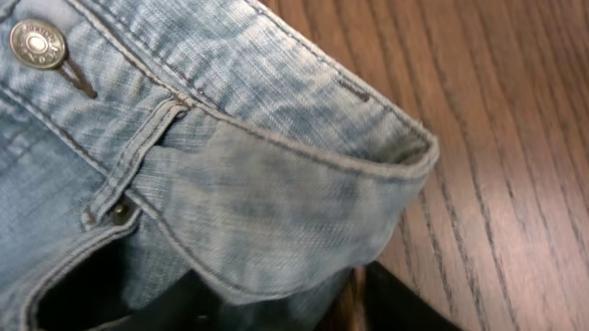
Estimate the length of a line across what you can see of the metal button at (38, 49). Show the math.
True span ~ 1.6 cm
Edges: (38, 20), (38, 68)
Apparent span = 68 - 20 = 48 px
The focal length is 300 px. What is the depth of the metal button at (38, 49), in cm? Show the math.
Distance = focal length * true span / apparent span = 300 * 1.6 / 48 = 10.0 cm
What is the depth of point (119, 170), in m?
0.095
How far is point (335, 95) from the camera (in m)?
0.099
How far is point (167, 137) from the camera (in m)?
0.097
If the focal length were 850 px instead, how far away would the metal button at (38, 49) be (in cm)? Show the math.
Distance = focal length * true span / apparent span = 850 * 1.6 / 48 = 28.3 cm
